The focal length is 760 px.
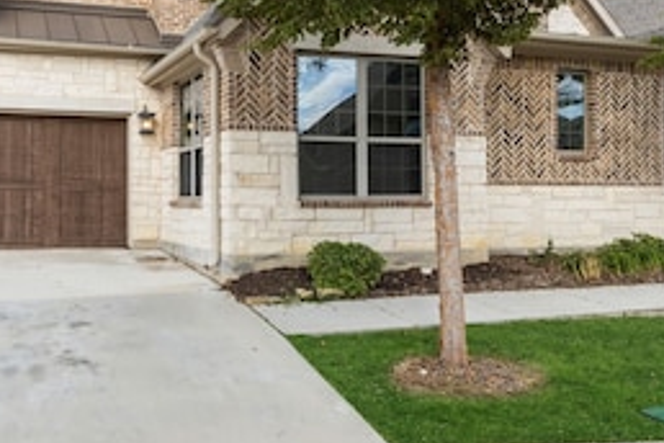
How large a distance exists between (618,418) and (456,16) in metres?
3.26

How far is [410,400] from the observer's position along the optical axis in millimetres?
5780

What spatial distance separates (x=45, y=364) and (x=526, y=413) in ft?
12.4

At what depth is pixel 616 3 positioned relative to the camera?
2359cm

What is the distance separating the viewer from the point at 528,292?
1000cm

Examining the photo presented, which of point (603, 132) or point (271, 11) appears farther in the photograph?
point (603, 132)

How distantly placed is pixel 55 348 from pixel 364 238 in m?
4.93

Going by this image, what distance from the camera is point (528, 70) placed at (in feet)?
39.4

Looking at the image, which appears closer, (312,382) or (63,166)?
(312,382)

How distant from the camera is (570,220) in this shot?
484 inches

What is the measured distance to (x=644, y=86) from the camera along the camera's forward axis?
12933 millimetres

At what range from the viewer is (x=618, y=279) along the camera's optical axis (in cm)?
1085

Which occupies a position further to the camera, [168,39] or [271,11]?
[168,39]

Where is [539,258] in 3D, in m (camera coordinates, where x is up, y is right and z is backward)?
(-0.52, 2.94, -11.55)

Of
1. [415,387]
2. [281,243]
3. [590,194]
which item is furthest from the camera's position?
[590,194]

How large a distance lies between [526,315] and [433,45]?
359 centimetres

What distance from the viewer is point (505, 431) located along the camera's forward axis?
526cm

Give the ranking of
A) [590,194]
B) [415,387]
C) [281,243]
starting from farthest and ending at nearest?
[590,194], [281,243], [415,387]

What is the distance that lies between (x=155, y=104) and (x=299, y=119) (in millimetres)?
3942

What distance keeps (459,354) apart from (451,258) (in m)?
0.77

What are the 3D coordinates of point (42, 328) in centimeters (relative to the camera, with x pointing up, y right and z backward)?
(-104, -284, -721)

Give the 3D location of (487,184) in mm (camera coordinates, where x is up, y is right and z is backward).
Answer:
(572, 2247, -11646)

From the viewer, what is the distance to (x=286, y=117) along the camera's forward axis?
33.2 ft
